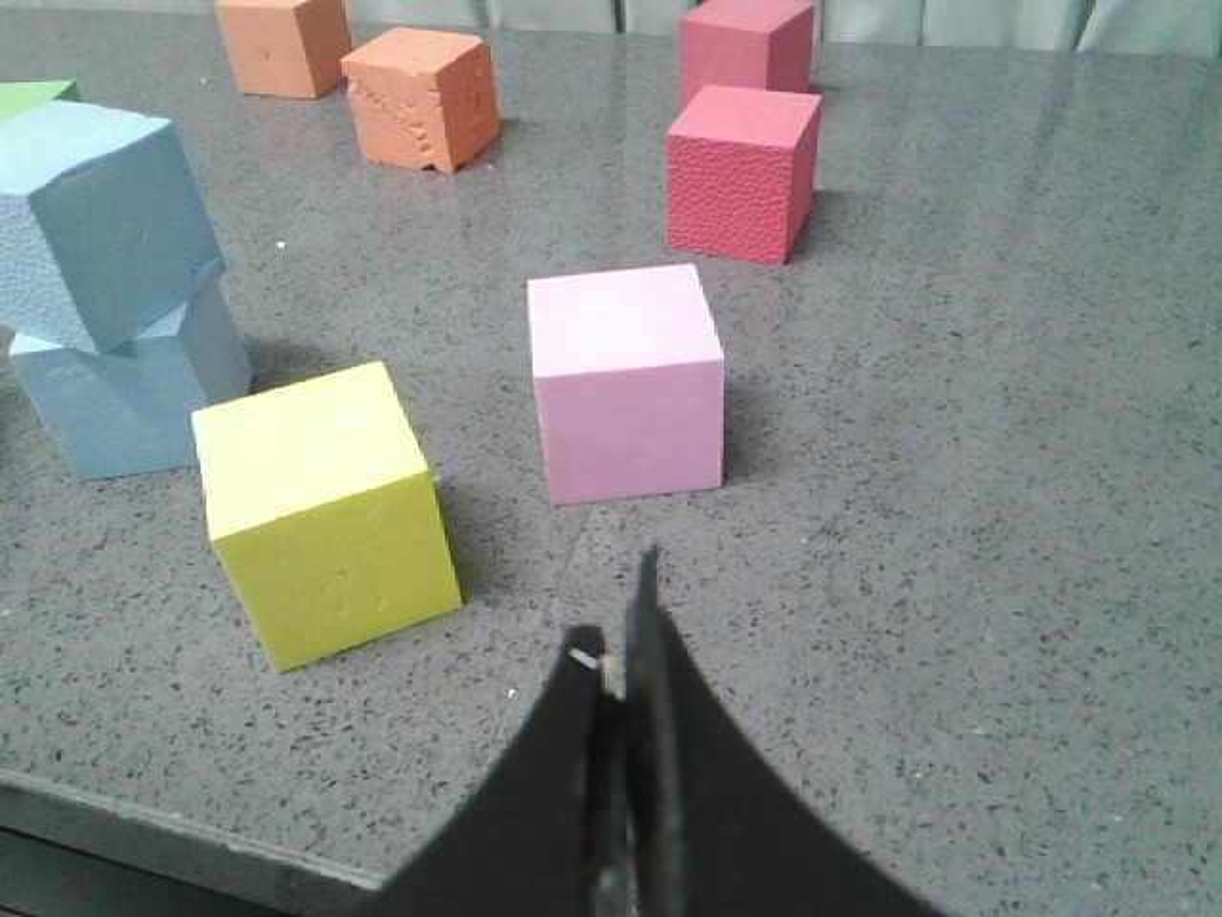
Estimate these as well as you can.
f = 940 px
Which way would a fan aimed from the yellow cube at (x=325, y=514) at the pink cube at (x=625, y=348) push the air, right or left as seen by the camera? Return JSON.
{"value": "right"}
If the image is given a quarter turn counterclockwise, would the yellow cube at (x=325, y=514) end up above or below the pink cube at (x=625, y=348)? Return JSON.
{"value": "below"}
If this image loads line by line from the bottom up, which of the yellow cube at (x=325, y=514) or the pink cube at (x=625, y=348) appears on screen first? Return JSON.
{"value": "the yellow cube"}
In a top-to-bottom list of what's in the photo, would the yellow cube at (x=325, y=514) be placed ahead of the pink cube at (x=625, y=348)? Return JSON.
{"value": "no"}
